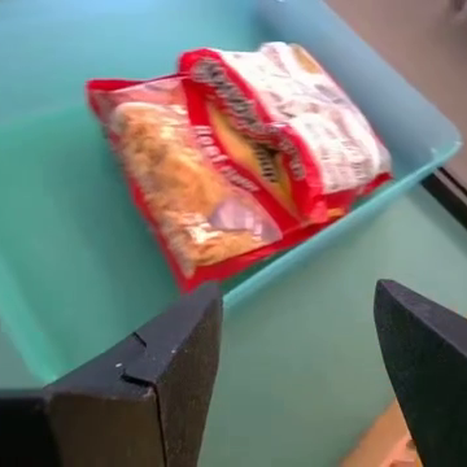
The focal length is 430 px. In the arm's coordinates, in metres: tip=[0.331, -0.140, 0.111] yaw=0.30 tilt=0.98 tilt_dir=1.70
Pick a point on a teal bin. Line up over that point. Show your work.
Teal bin: at (407, 155)
Spot straight below the gripper: (230, 407)
Error right in the picture ≈ 0.108 m
Error up in the picture ≈ 0.162 m
Picture right, in the arm's axes = (cos(yaw), sin(yaw)) = (cos(0.30), sin(0.30)) = (0.955, 0.296)
Picture up, in the arm's axes = (-sin(yaw), cos(yaw)) = (-0.296, 0.955)
Move = error right · picture right + error up · picture up = 0.108 · (0.955, 0.296) + 0.162 · (-0.296, 0.955) = (0.055, 0.187) m
New position = tip + move = (0.331, -0.140) + (0.055, 0.187) = (0.386, 0.047) m
Length of the move = √(0.055² + 0.187²) = 0.195 m
Already lined up (within 0.02 m)? 0.195 ≥ 0.02, so no
